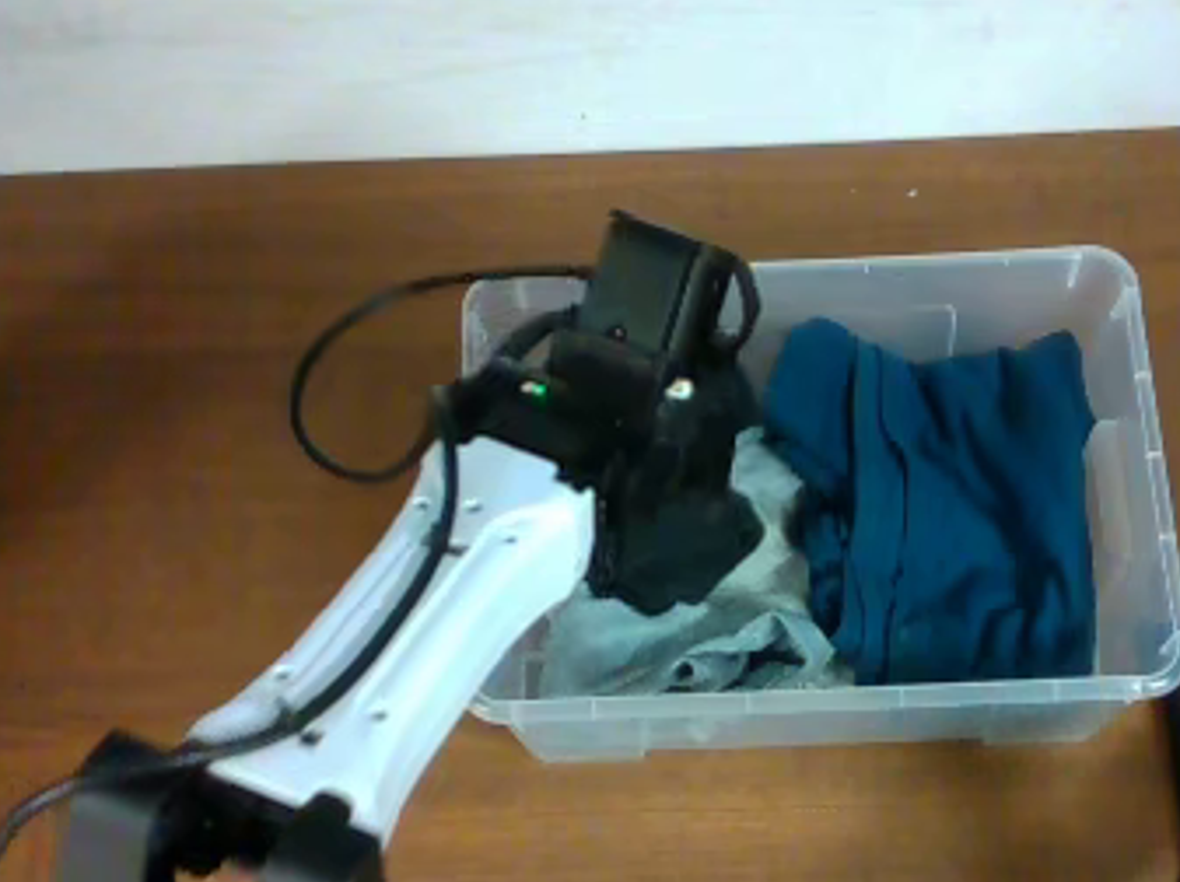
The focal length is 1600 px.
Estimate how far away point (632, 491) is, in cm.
61.5
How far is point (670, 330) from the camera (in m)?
0.67
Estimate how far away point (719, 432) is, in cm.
78.2
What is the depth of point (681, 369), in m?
0.68
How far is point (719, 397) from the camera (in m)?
0.78
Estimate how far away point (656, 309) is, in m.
0.65
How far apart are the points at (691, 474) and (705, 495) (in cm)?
1.2
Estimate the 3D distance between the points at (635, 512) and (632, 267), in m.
0.10
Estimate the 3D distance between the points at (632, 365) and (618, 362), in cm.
0.6
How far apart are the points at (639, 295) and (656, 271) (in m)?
0.01
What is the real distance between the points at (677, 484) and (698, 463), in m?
0.01
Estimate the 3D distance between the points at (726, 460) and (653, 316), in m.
0.14
